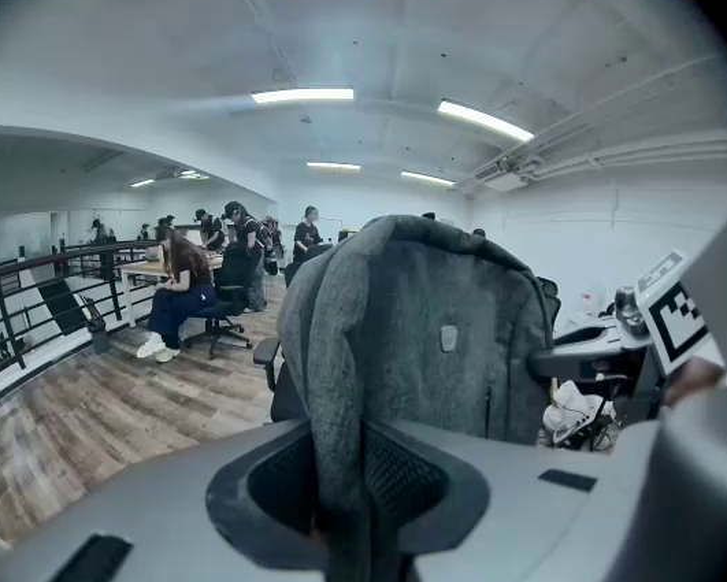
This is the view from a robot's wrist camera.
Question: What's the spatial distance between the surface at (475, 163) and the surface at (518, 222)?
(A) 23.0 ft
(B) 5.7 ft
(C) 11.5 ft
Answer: (B)

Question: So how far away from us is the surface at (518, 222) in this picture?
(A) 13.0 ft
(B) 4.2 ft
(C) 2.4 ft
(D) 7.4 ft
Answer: (A)

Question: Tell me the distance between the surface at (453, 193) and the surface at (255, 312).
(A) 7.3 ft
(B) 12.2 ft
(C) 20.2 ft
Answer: (C)

